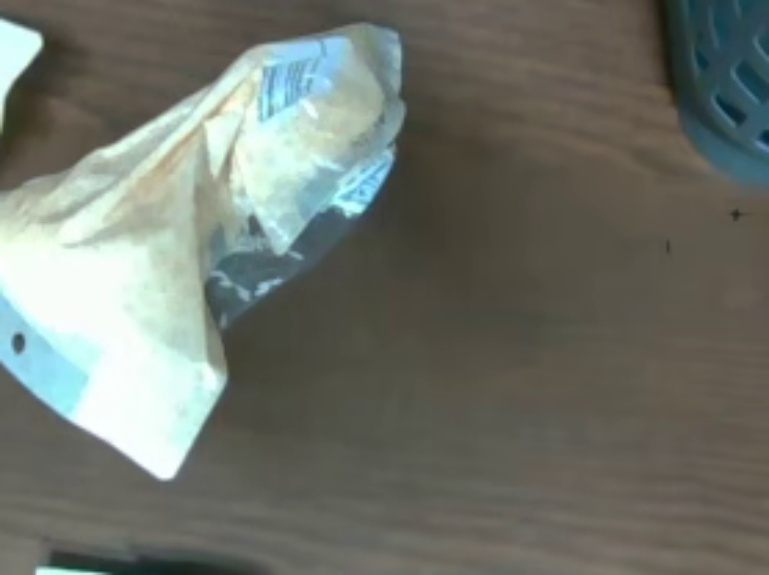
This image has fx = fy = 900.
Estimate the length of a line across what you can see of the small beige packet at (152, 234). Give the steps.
Real span ≈ 17.1 cm
Endpoints: (36, 396), (291, 41)
Span in the image = √((291 − 36)² + (396 − 41)²) = 437 px
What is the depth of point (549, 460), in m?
0.366
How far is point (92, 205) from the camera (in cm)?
32.9
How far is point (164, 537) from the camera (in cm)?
34.3
